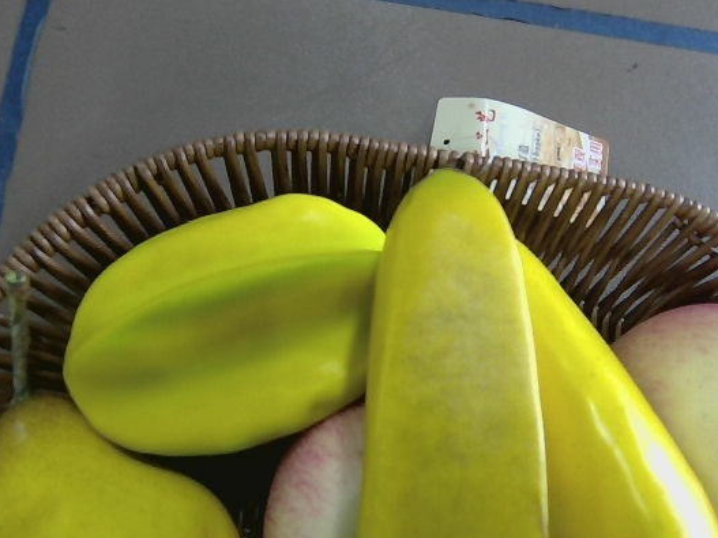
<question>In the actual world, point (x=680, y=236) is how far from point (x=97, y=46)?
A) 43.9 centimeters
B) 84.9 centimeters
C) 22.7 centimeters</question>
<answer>C</answer>
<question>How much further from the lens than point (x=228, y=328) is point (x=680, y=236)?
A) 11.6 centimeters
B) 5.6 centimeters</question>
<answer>B</answer>
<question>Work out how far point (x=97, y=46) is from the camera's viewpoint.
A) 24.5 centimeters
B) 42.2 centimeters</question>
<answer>A</answer>
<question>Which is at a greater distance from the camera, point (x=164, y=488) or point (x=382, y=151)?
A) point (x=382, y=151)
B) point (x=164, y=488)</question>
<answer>A</answer>
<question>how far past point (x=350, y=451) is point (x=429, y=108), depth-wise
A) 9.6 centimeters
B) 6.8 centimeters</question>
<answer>A</answer>
